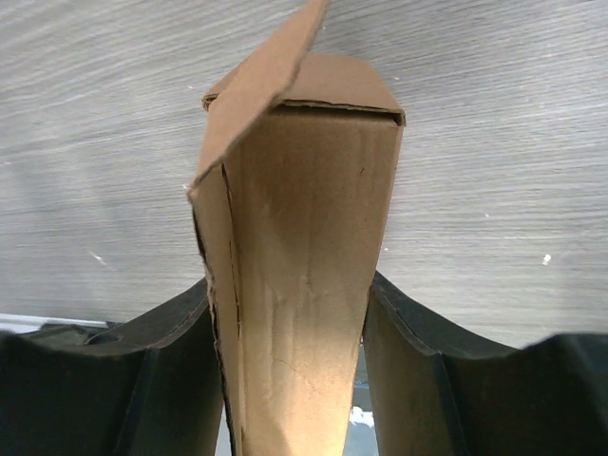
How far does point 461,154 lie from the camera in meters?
0.24

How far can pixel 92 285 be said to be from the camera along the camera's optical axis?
43.8cm

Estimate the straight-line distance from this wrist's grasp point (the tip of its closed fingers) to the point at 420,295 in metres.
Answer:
0.19

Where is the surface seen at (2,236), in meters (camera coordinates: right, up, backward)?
(-0.361, -0.010, -0.438)

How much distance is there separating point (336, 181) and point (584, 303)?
0.28 metres

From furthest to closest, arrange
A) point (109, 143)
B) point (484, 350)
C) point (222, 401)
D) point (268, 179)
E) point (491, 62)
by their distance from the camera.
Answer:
point (109, 143) → point (491, 62) → point (222, 401) → point (268, 179) → point (484, 350)

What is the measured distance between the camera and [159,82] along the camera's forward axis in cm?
27.3

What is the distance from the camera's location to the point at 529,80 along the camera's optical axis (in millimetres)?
207

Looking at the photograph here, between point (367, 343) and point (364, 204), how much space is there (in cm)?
4.7

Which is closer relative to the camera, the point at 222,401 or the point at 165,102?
the point at 222,401

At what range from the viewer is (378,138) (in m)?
0.08

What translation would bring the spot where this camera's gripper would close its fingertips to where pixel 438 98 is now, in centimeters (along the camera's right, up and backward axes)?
(8.4, 9.7, -7.6)

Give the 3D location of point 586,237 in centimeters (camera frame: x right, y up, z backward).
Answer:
(18.6, -0.7, -24.4)

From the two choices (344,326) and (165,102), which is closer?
(344,326)

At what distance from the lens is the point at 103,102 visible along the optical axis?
29.7 cm

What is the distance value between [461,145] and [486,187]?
3.4 cm

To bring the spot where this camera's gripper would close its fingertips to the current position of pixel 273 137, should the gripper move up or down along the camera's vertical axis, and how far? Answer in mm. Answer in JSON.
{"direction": "up", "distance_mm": 38}

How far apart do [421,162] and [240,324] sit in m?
0.18

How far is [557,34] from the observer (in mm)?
193

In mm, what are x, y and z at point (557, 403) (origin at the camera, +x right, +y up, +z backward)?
(24, -17, -35)

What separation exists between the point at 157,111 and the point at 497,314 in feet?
1.03

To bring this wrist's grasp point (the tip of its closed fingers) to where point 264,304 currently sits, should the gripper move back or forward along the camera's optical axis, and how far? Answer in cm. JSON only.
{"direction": "back", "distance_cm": 4.3}

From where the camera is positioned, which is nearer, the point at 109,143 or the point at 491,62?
the point at 491,62

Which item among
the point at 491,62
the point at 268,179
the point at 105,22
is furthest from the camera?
the point at 105,22

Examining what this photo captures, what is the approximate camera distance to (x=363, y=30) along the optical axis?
0.22 meters

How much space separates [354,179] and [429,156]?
176mm

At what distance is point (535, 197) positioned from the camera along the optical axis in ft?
0.79
